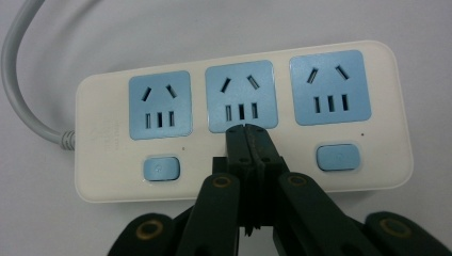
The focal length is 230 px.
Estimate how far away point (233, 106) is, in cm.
11.5
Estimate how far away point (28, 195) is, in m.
0.157
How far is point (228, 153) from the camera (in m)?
0.081
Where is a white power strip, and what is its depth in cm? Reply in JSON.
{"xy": [335, 125], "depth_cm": 10.7}
